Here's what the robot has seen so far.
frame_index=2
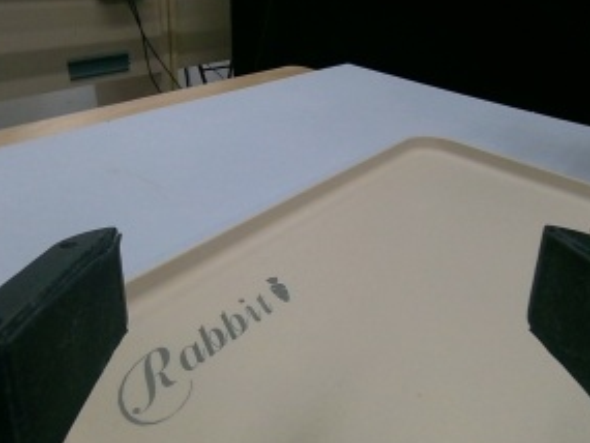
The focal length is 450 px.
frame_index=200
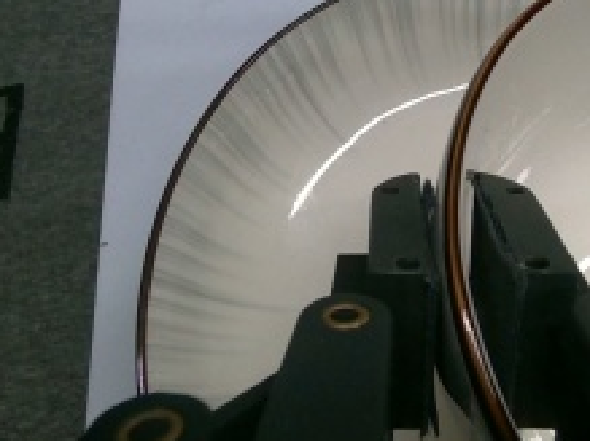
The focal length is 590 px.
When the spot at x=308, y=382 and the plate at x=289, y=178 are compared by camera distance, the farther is the plate at x=289, y=178.
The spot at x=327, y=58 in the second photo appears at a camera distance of 14.4cm.
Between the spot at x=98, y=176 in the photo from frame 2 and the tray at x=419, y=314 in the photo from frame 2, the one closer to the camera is the tray at x=419, y=314 in the photo from frame 2.
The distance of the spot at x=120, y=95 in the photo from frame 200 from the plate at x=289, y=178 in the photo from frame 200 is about 6.0cm.
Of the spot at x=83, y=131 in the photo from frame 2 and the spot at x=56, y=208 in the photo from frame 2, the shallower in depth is the spot at x=56, y=208 in the photo from frame 2.
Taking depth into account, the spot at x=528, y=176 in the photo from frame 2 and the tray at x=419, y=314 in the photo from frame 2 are 20.9cm apart.
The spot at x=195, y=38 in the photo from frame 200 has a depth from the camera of 17.9cm.
